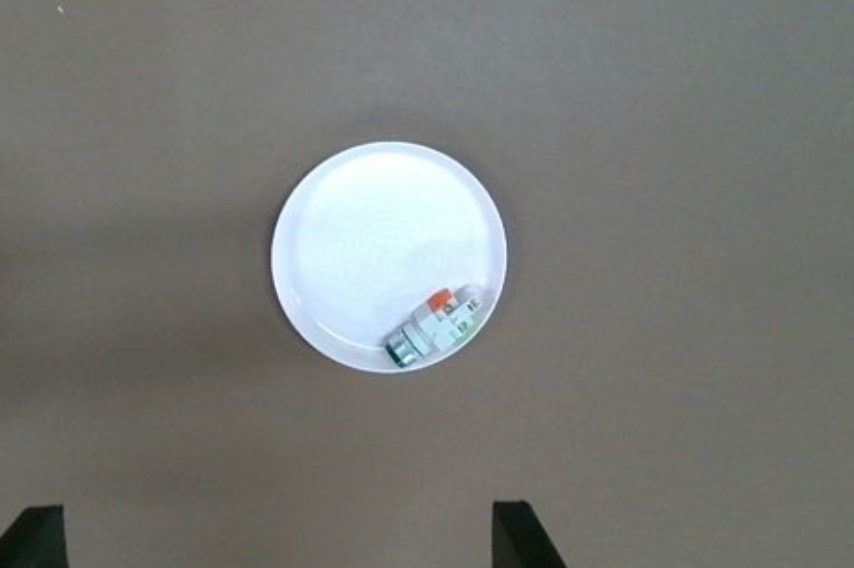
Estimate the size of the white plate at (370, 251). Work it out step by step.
True span ≈ 18.5 cm
Edge pixels: (271, 257), (507, 257)
Span in pixels = 507 - 271 = 236 px
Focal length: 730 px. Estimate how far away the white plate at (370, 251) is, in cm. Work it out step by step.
Depth = focal length * true span / span in pixels = 730 * 18.5 / 236 = 57.2 cm
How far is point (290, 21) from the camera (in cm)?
55.3
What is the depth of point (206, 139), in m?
0.571
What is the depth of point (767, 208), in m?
0.570
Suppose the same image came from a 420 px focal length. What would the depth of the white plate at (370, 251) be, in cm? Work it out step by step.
Depth = focal length * true span / span in pixels = 420 * 18.5 / 236 = 32.9 cm
